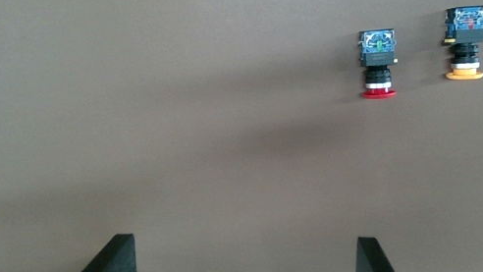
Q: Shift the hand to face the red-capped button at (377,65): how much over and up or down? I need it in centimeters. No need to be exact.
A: right 13 cm, up 8 cm
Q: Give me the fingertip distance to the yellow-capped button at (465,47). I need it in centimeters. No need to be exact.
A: 36 cm
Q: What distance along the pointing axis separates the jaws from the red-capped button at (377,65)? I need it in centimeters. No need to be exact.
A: 28 cm
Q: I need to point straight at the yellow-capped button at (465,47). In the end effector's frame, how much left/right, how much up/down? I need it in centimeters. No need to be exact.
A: right 23 cm, up 10 cm
